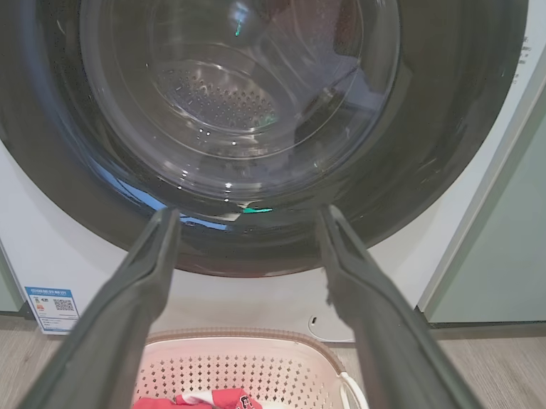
1. I'd like to know which is nearer the camera: the point at (309, 209) or the point at (158, 75).
A: the point at (158, 75)
B: the point at (309, 209)
A
2. Okay, the point at (233, 176) versus the point at (164, 222): which one's closer to the camera?
A: the point at (233, 176)
B: the point at (164, 222)
B
3. How far off is the point at (119, 73) from whoever took this picture?
A: 19.9 centimeters
B: 34.6 centimeters
B
4. The point at (67, 121) is how far from the camera?
A: 15.9 centimeters
B: 7.5 centimeters
C: 71.1 centimeters
D: 33.6 centimeters
D
